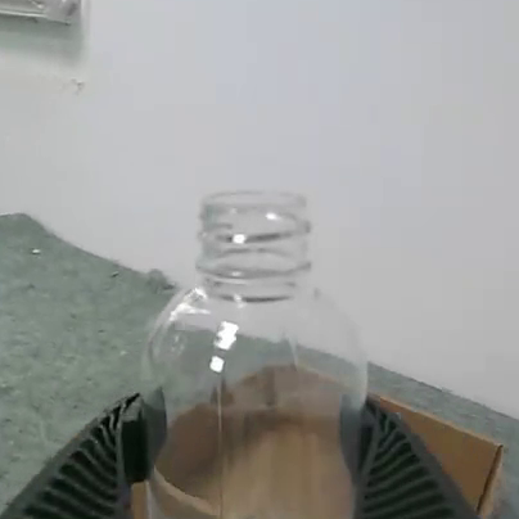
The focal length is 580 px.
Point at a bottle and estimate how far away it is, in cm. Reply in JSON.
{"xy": [255, 398], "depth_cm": 11.3}
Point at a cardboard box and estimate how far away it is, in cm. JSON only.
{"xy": [469, 456], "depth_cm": 36.8}
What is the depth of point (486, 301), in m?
0.516
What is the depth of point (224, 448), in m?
0.115
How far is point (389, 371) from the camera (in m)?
0.570
